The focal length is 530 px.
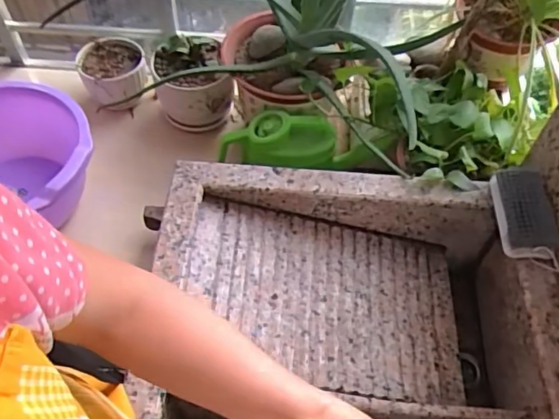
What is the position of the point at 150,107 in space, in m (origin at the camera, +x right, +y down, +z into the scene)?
(-0.290, -0.228, 1.196)

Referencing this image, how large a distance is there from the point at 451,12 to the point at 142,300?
88.7cm

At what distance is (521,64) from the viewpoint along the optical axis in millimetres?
952

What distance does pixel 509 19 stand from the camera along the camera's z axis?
0.945 m

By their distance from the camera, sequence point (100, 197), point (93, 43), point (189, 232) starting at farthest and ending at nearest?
point (93, 43) > point (100, 197) > point (189, 232)

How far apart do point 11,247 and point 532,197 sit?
0.664 m

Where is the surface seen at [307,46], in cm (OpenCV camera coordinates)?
(5.0, -29.2, 95.5)

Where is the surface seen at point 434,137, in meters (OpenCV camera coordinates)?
(0.267, -0.125, 0.923)

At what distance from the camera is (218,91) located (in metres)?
1.052

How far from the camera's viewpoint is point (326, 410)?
17.51 inches

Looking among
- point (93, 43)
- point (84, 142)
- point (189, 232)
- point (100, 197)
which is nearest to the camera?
point (189, 232)

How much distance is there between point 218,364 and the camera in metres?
0.432

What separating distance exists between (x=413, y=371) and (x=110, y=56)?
888mm

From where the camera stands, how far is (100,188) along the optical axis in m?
1.062

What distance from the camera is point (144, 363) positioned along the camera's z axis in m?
0.425

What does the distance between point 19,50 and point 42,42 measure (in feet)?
0.208

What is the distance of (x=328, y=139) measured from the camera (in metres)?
0.955

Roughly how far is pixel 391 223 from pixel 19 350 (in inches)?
25.54

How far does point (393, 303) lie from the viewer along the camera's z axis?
798 millimetres

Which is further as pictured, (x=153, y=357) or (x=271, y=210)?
(x=271, y=210)

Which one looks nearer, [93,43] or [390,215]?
[390,215]

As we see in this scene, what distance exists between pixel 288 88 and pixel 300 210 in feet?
0.797

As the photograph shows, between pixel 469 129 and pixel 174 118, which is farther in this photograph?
pixel 174 118
